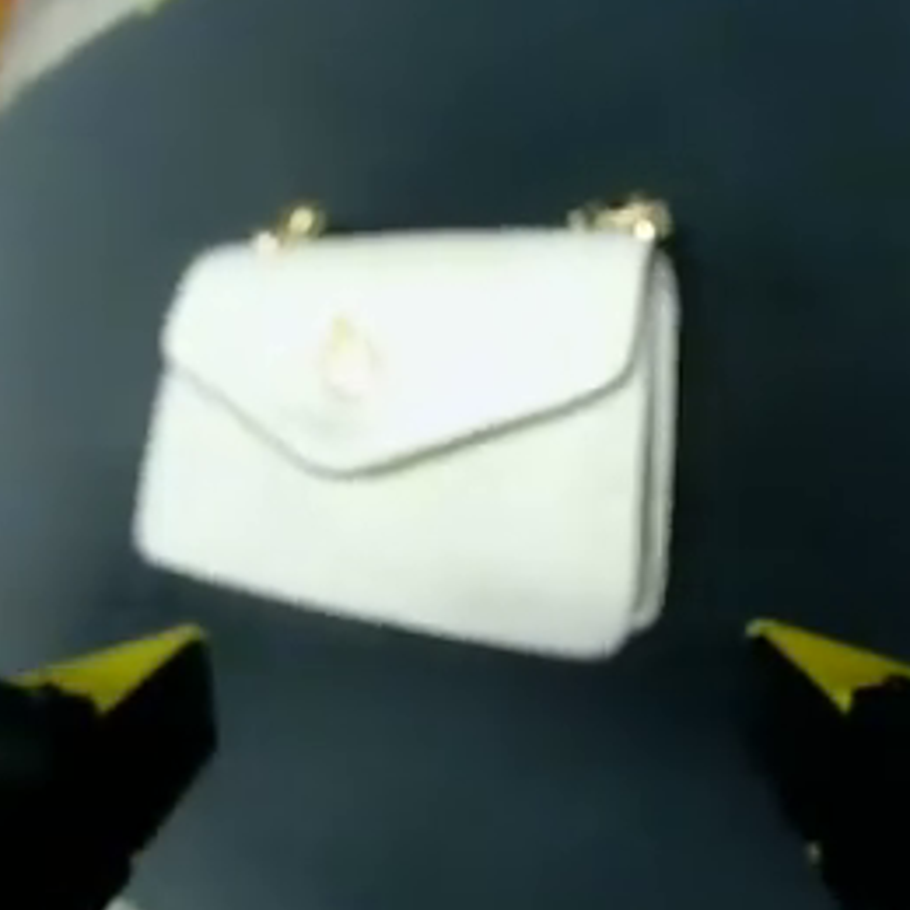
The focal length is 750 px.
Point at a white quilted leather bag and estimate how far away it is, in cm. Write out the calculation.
Pixel: (411, 428)
Endpoints: (399, 624), (415, 236)
Apparent size = √((415 − 399)² + (624 − 236)²) = 388 px
Real size ≈ 13.2 cm
Depth = focal length × real size / apparent size = 750 × 13.2 / 388 = 25.5 cm
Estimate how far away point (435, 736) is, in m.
0.28
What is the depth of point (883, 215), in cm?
23.3
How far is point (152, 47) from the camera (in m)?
0.49
